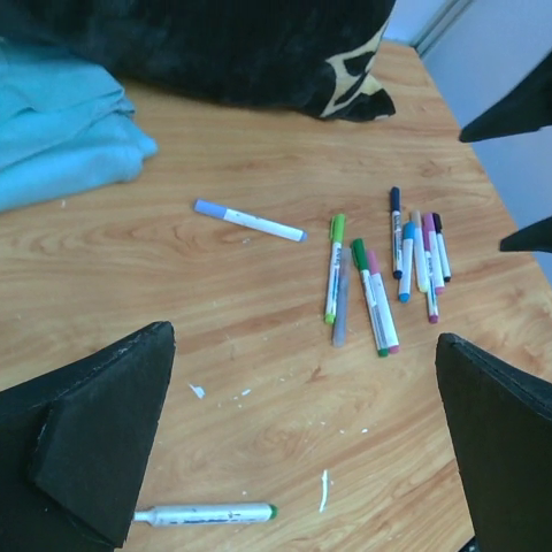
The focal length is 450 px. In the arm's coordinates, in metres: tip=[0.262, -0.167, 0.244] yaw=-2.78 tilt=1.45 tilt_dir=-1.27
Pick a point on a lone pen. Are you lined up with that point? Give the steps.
Lone pen: pixel (250, 220)
Where the gripper would land, going straight down: (147, 452)
Gap right in the picture ≈ 0.052 m
Gap up in the picture ≈ 0.228 m
Picture right, in the arm's axes = (cos(yaw), sin(yaw)) = (cos(-2.78), sin(-2.78)) = (-0.935, -0.354)
Picture up, in the arm's axes = (-sin(yaw), cos(yaw)) = (0.354, -0.935)
Move = gap right × picture right + gap up × picture up = 0.052 × (-0.935, -0.354) + 0.228 × (0.354, -0.935) = (0.032, -0.232) m
Target = tip + move = (0.262, -0.167) + (0.032, -0.232) = (0.294, -0.399) m
Length of the move = √(0.032² + (-0.232)²) = 0.234 m
Lined up (within 0.02 m)? 0.234 ≥ 0.02, so no
